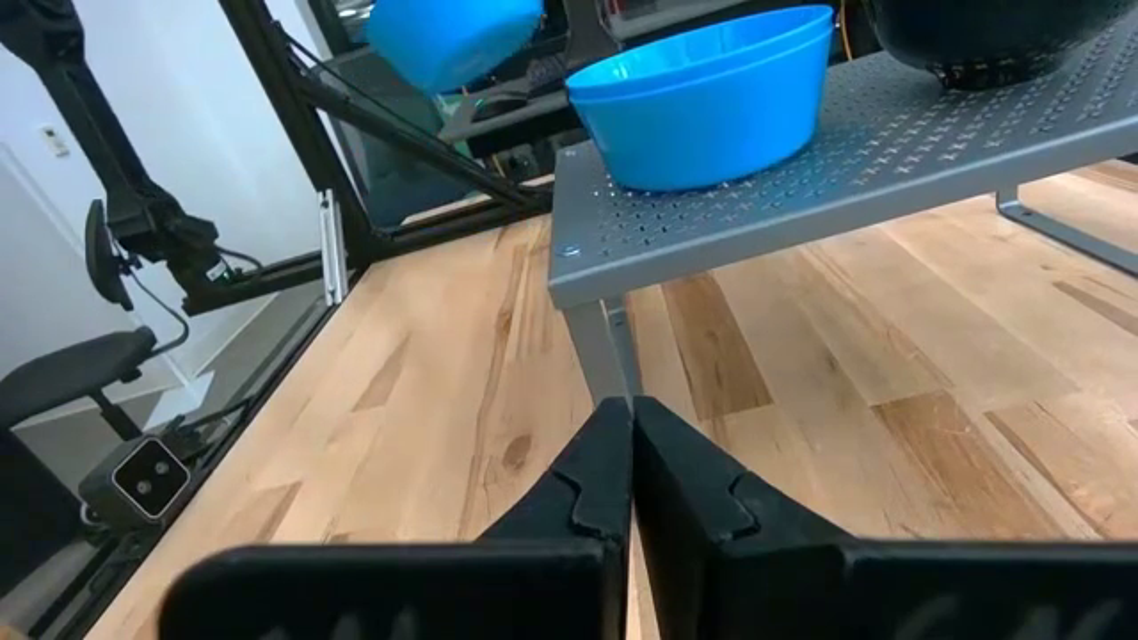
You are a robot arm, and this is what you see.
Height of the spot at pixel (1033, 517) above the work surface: 0.0 centimetres.
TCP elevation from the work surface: 15.3 centimetres.
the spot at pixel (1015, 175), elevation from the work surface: 12.9 centimetres.
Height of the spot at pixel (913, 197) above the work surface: 13.1 centimetres.
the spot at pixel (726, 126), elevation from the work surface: 16.3 centimetres.
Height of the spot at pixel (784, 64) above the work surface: 18.0 centimetres.
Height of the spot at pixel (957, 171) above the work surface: 13.6 centimetres.
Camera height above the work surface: 22.3 centimetres.
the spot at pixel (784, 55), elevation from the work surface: 18.3 centimetres.
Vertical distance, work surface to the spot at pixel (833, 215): 13.2 centimetres.
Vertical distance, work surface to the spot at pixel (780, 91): 17.0 centimetres.
